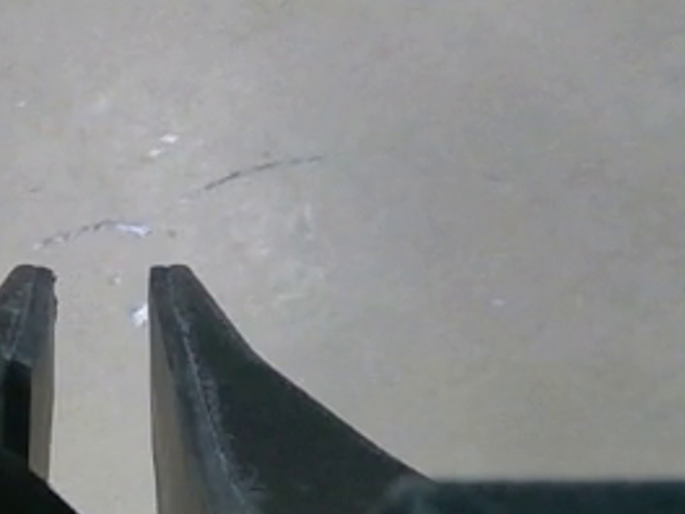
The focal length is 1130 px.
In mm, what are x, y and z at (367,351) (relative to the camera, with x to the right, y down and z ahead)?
(4, 21, 265)

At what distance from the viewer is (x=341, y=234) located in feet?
0.895

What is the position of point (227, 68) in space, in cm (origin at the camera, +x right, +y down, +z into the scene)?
(-3.0, -4.8, 28.7)

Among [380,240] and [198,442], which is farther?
[380,240]

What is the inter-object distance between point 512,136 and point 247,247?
0.067 m

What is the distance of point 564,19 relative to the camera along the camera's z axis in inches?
11.05

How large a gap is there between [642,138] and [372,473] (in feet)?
0.666

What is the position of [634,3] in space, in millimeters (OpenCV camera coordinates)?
(67, -60, 280)

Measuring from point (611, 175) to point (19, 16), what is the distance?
15.7cm

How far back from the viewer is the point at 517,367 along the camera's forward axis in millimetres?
261

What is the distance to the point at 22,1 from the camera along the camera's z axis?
0.981 feet

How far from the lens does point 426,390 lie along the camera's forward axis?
0.262 meters

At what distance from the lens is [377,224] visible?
27.3cm

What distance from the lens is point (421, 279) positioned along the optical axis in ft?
0.880

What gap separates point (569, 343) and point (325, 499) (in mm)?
192

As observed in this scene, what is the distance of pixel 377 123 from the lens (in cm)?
27.9

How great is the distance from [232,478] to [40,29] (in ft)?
0.791

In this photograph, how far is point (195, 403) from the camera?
0.095 m

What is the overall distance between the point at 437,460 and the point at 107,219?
0.319 feet
